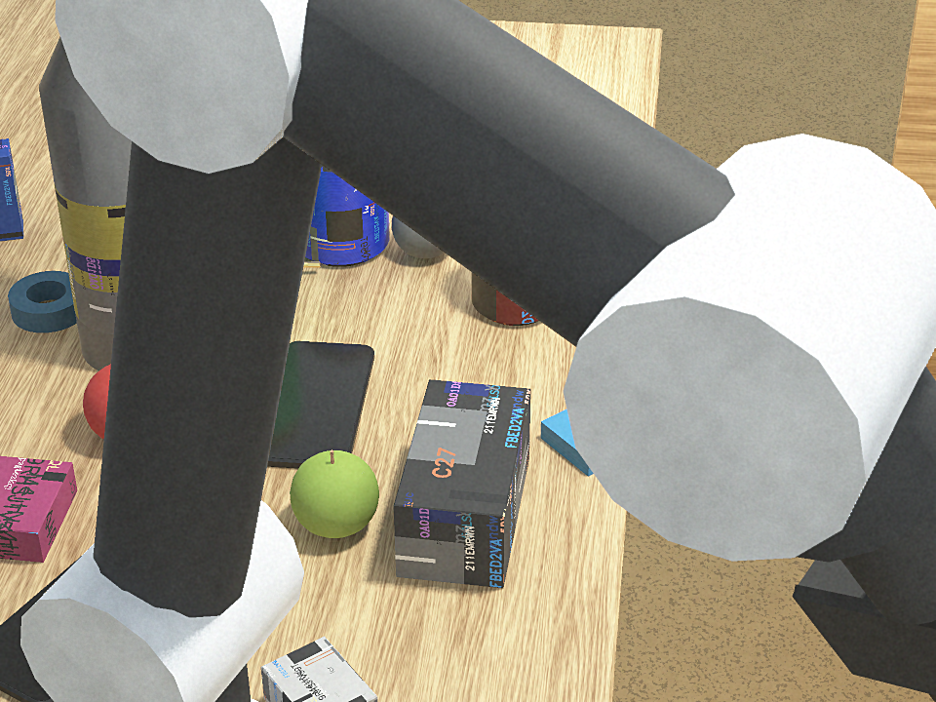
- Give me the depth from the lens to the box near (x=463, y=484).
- 1.21 m
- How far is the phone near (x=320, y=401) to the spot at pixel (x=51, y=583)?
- 0.26 m
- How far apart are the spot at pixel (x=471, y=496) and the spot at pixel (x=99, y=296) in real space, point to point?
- 0.35 m
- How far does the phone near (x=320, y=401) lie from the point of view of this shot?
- 1.38 m
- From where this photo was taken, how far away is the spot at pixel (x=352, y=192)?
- 1.49 m
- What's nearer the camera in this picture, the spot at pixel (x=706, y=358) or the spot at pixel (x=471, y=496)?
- the spot at pixel (x=706, y=358)
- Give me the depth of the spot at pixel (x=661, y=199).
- 0.62 m
